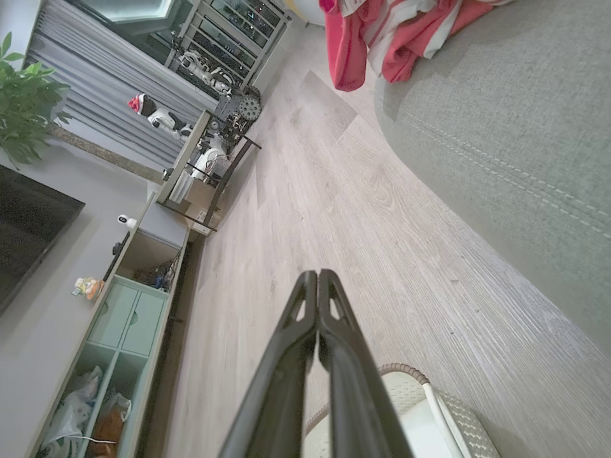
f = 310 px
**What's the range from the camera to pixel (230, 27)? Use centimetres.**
The distance from the camera to pixel (230, 27) is 353 cm.

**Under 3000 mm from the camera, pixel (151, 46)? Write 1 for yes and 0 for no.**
0

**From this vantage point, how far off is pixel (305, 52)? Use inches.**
Pixel (305, 52) has a depth from the camera of 107 in.

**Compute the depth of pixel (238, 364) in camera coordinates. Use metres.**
Pixel (238, 364) lies at roughly 1.20 m from the camera.

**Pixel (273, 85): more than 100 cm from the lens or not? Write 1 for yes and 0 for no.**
1

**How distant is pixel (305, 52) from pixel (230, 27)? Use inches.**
As the crow flies, pixel (230, 27) to pixel (305, 52) is 54 in.

